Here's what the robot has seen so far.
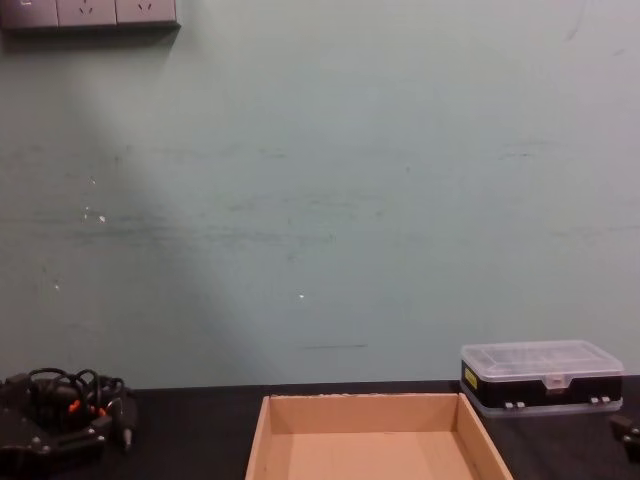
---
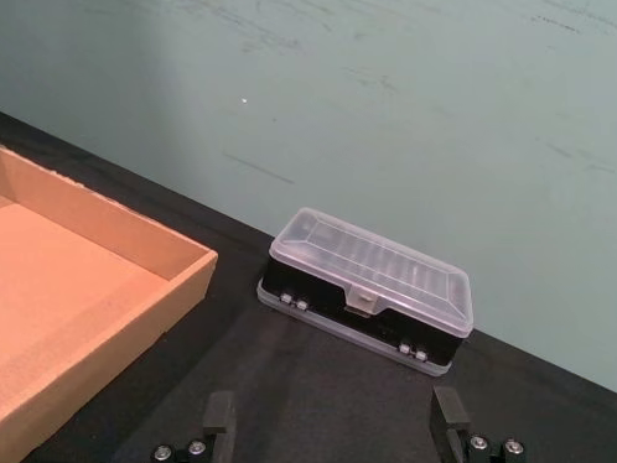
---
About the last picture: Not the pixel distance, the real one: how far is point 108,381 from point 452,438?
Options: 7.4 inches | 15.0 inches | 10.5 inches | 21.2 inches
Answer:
7.4 inches
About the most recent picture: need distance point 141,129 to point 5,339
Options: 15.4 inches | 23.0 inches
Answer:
23.0 inches
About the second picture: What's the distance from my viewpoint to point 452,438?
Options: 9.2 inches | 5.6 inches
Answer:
5.6 inches
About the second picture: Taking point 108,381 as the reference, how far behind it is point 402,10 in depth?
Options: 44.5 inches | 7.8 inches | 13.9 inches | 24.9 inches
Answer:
13.9 inches
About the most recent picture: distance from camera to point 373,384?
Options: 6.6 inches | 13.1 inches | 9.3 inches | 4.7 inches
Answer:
13.1 inches
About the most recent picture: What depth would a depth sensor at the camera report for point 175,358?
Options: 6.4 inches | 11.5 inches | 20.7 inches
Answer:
11.5 inches
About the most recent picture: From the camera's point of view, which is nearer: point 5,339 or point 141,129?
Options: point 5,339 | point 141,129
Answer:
point 5,339
